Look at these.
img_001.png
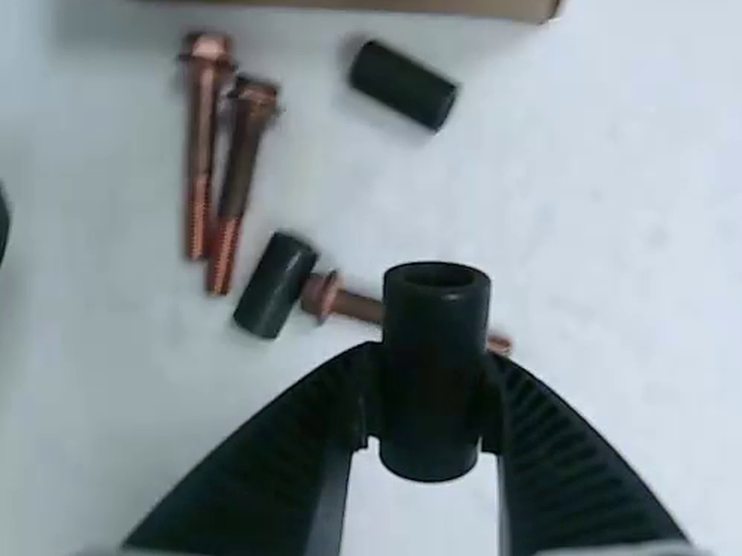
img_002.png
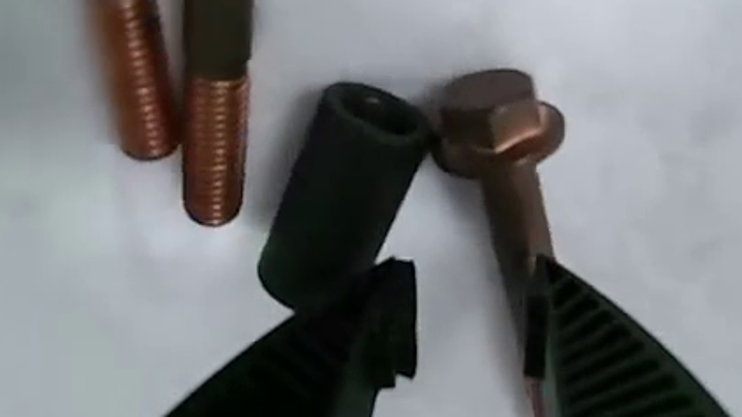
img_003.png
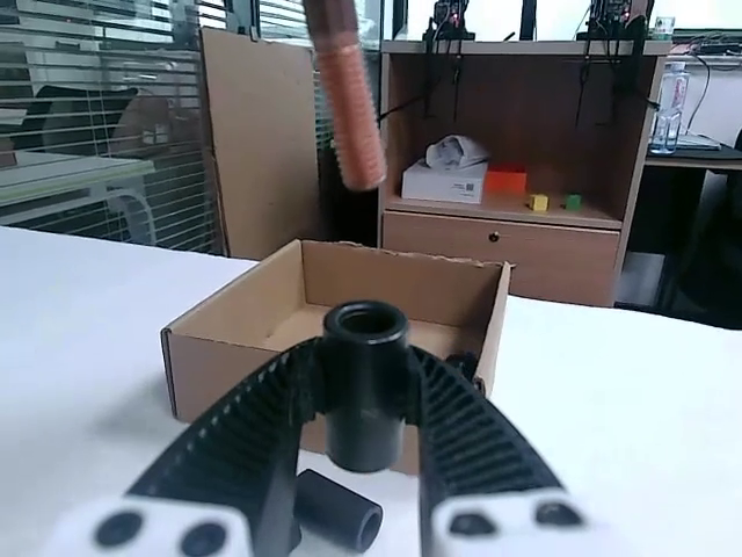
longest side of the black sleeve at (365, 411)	0.04 metres.
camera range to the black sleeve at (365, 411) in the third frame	0.12 metres.
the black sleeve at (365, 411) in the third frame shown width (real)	0.02 metres.
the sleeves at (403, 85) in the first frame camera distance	0.22 metres.
